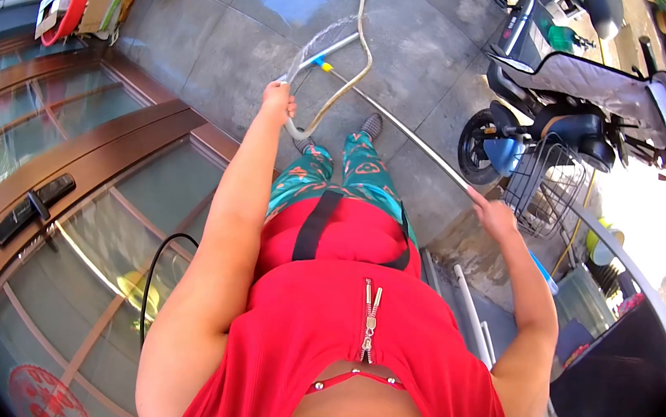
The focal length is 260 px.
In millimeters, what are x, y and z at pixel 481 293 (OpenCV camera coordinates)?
(1232, 744, 1818)

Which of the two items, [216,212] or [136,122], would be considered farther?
[136,122]

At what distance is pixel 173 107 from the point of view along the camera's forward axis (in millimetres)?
1106

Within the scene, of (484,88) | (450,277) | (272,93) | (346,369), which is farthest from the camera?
(450,277)

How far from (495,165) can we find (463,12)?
2.597 feet

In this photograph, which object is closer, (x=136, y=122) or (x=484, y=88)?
(x=136, y=122)

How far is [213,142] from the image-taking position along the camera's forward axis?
3.936 feet

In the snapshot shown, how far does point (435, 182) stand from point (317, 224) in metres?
1.225

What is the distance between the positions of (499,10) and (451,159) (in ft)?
3.018

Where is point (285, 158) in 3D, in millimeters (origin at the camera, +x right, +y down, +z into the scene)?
(-245, -255, 1281)

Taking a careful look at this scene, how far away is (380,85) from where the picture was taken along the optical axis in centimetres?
111.7

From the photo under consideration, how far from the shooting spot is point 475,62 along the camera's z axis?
40.32 inches

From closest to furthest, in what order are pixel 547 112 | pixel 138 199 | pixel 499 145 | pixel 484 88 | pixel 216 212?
pixel 216 212 < pixel 547 112 < pixel 499 145 < pixel 484 88 < pixel 138 199

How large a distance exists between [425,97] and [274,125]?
0.988 m

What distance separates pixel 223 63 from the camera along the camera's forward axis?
1.124 meters

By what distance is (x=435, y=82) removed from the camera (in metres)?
1.100

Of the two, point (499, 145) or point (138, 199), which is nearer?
point (499, 145)

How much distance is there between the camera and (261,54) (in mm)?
1085

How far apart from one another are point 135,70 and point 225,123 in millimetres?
873

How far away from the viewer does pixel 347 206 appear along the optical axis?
43.0 cm

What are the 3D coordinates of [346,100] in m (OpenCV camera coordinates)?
(0.063, -0.503, 1.130)

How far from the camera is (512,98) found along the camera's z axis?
2.680 feet

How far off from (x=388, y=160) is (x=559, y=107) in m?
0.898
